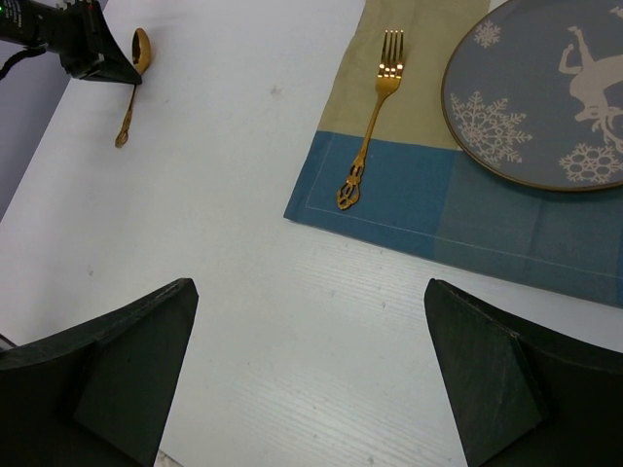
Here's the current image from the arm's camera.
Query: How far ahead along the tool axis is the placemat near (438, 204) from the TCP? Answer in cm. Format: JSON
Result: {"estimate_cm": 17.3}
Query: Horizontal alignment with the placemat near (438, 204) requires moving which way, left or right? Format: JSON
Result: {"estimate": "right"}
